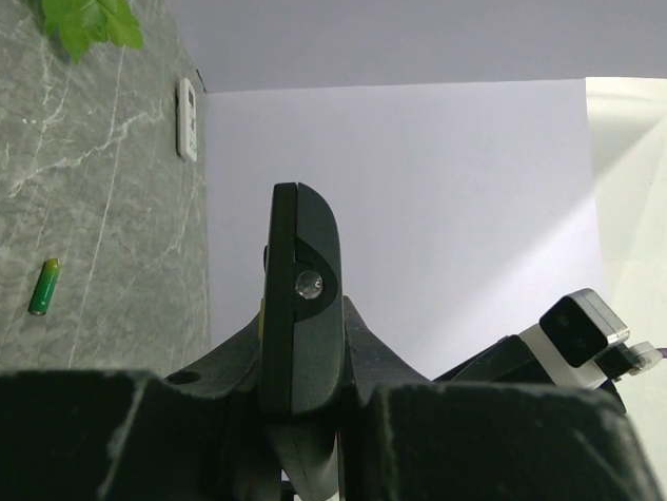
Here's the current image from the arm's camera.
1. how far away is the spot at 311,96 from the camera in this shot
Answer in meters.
0.929 meters.
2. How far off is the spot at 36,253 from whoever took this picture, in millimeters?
299 millimeters.
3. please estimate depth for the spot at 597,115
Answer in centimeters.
99.1 centimeters.
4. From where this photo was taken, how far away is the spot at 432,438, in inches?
1.2 inches.
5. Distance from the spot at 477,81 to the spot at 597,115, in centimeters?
31.7 centimeters.
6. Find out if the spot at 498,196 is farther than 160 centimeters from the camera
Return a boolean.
False
